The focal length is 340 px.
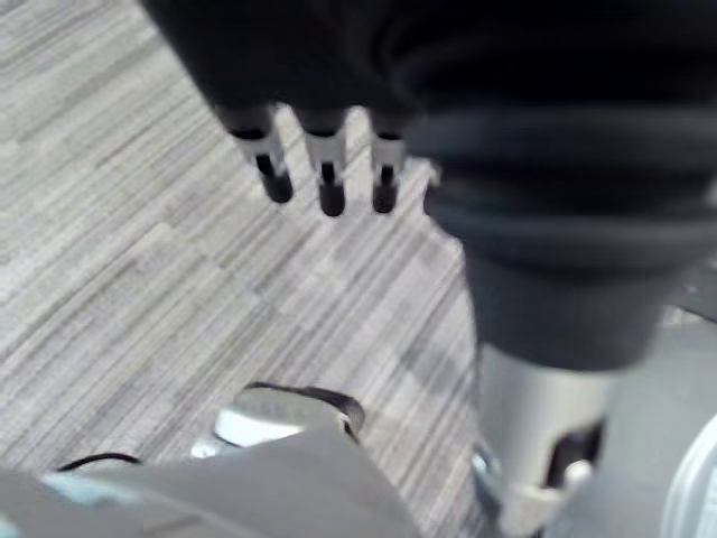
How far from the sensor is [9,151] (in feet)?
1.75

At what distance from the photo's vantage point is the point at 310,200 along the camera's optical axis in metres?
0.61

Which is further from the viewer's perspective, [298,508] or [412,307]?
[412,307]

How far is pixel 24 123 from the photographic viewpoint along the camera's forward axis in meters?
0.55

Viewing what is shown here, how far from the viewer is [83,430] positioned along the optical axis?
1.442ft

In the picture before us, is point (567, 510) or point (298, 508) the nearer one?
point (298, 508)

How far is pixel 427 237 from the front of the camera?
63.6cm

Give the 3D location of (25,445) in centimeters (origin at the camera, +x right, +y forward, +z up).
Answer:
(-43.7, 42.1, -21.7)

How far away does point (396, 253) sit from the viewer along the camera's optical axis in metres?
0.61

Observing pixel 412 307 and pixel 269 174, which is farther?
pixel 412 307

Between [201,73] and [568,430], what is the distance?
0.12 metres

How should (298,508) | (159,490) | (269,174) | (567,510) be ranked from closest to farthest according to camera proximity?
(159,490) → (298,508) → (269,174) → (567,510)

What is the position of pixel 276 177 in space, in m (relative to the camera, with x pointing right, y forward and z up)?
(-0.048, 0.178, 0.052)

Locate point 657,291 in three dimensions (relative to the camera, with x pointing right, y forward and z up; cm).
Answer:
(4.3, 5.0, -0.2)

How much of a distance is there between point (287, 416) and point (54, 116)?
67.5 cm

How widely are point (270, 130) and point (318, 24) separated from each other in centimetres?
7.4

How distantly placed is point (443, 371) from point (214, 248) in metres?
0.43

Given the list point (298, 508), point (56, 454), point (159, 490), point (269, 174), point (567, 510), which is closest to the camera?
point (159, 490)

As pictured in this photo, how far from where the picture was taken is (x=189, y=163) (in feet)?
1.94

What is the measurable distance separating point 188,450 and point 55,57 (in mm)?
720

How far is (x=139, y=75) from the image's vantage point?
0.62 meters

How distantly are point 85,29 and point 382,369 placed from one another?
0.83m

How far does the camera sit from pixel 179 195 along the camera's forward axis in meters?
0.57
